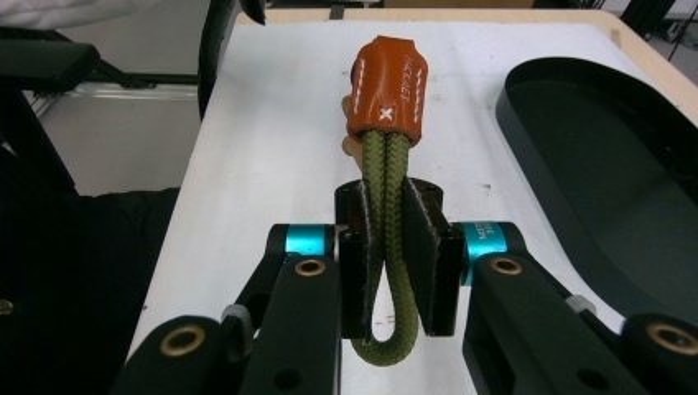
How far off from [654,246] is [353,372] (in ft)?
0.818

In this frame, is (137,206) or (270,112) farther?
(137,206)

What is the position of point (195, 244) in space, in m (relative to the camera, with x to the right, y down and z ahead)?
(-0.113, 0.035, 0.264)

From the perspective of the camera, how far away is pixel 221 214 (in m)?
0.282

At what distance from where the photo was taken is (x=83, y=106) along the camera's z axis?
1.264 m

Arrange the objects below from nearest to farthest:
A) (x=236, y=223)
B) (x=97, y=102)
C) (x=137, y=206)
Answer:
1. (x=236, y=223)
2. (x=137, y=206)
3. (x=97, y=102)

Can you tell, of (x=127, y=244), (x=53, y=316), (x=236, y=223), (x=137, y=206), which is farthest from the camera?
(x=137, y=206)

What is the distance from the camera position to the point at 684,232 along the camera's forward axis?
281 mm

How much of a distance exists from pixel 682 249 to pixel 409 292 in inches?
11.81

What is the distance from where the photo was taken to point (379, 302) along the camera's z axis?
0.238 m

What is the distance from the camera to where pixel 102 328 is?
0.376m

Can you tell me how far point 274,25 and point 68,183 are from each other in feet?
1.386

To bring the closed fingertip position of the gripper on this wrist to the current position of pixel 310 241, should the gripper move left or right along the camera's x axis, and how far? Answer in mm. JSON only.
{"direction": "left", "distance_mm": 17}

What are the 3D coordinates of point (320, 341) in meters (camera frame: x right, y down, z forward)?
(-0.004, 0.020, 0.050)

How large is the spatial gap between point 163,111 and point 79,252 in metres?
1.003

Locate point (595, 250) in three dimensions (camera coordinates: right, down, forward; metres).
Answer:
(0.164, 0.036, 0.236)

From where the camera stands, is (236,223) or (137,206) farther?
(137,206)

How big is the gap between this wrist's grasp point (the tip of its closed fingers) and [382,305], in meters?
0.141

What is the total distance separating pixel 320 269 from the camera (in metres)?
0.064

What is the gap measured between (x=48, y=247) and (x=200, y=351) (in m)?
0.408

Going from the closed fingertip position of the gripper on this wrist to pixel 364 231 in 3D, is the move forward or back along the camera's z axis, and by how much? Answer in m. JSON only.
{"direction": "back", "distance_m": 0.040}

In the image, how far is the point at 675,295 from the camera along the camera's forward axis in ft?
0.809

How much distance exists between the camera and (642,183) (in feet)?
1.028

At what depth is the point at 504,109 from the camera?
0.347 meters

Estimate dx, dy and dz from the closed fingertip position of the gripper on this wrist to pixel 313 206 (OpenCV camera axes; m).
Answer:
(-0.037, 0.001, 0.178)

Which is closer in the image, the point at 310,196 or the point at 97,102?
the point at 310,196

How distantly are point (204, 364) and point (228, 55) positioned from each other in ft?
1.489
